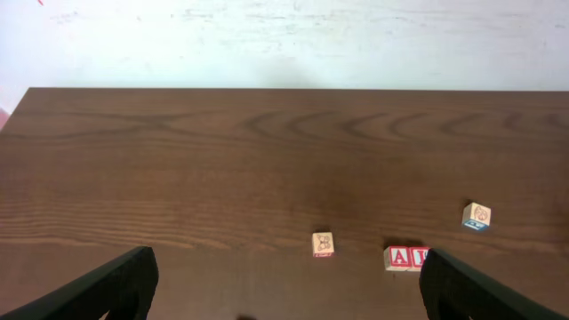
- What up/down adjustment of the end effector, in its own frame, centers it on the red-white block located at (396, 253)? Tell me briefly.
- The gripper should go 24.3 cm down.
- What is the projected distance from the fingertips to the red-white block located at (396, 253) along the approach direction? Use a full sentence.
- The gripper's remaining advance to be level with the red-white block located at (396, 253) is 25.5 cm.
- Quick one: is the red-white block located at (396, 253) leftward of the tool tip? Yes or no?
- No.
